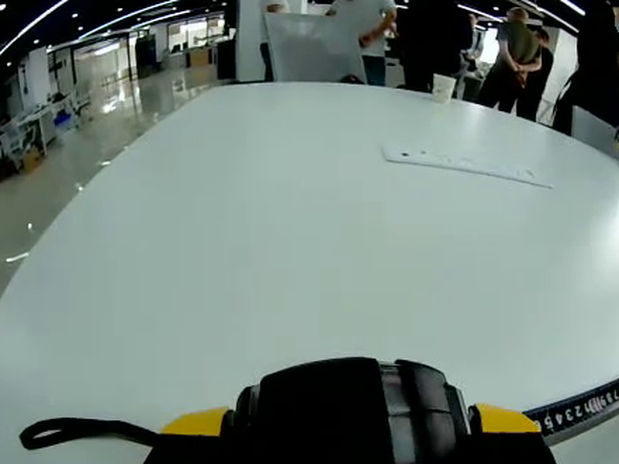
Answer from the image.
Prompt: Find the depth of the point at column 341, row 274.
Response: 8.9 inches

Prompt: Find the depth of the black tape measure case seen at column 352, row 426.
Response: 2.4 inches

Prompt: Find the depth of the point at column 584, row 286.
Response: 8.1 inches

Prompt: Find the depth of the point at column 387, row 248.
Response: 9.8 inches

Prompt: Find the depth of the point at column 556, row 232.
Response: 11.0 inches

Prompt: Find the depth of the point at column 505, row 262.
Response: 9.2 inches

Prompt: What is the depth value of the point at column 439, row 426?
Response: 2.4 inches

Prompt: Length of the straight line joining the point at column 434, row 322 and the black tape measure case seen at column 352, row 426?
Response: 5.8 inches

